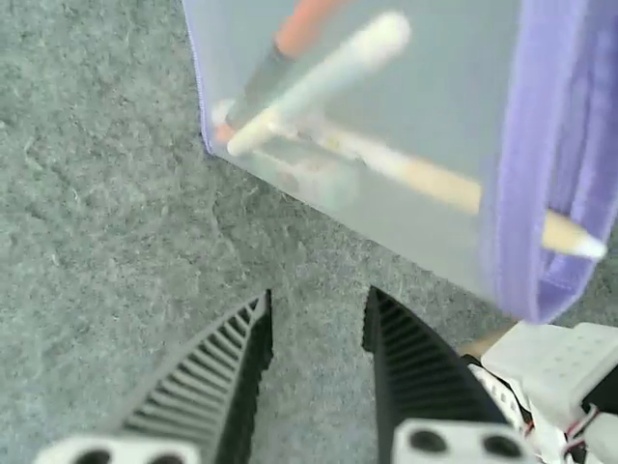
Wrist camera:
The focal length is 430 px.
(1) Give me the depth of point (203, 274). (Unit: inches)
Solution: around 10.5 inches
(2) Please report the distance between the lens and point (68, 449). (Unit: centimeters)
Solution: around 7.1 centimeters
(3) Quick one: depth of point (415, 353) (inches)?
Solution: around 3.9 inches
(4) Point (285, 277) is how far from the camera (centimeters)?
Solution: around 27.6 centimeters
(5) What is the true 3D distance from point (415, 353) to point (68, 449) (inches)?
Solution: around 2.7 inches
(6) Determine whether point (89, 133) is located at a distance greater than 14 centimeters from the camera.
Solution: yes
